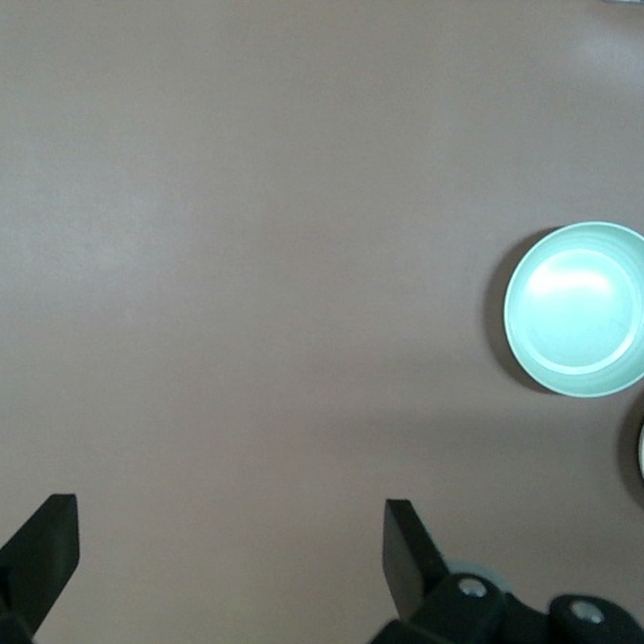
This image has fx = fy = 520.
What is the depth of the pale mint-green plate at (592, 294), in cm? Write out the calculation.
Physical span ≈ 19.7 cm
Edge pixels: (591, 223), (591, 396)
Apparent span = 396 − 223 = 173 px
Distance from the camera = focal length × physical span ÷ apparent span = 520 × 19.7 ÷ 173 = 59.2 cm
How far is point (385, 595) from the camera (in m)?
0.631
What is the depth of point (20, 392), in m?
0.606
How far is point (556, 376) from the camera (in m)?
0.598
